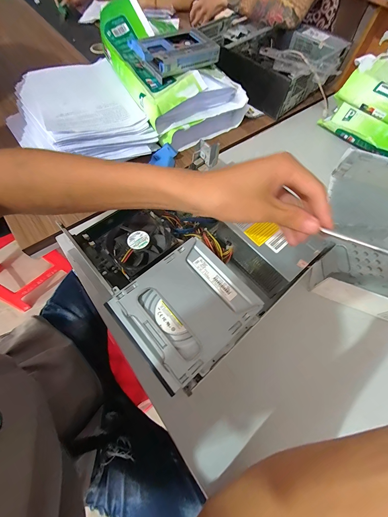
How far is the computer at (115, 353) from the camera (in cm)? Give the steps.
Opposite edges: (273, 224), (135, 401)
Real size: about 38.9 cm
Size in the image = sqrt((273 - 135)^2 + (401 - 224)^2) = 224 px
Focal length: about 230 px
Depth = focal length * real size / size in the image = 230 * 38.9 / 224 = 39.9 cm
